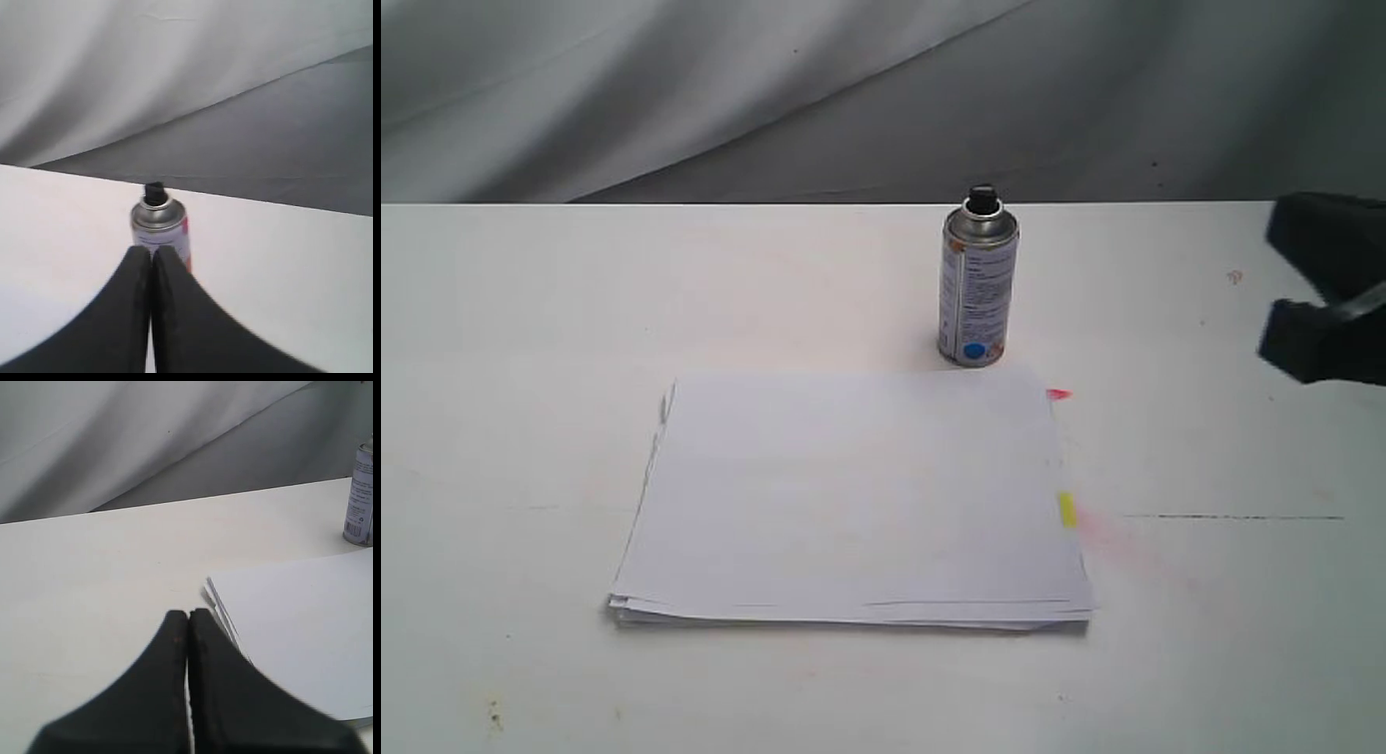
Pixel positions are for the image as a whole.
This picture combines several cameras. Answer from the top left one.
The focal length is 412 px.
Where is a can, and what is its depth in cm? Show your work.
Location: (161, 232)
Endpoints: (131, 229), (187, 225)
Size in pixels = sqrt((187 - 131)^2 + (229 - 225)^2) = 56 px
True size ≈ 5.6 cm
Depth = focal length * true size / size in pixels = 412 * 5.6 / 56 = 41.2 cm
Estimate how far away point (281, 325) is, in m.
0.444
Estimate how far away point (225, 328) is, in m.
0.074
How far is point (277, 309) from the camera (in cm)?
46.0
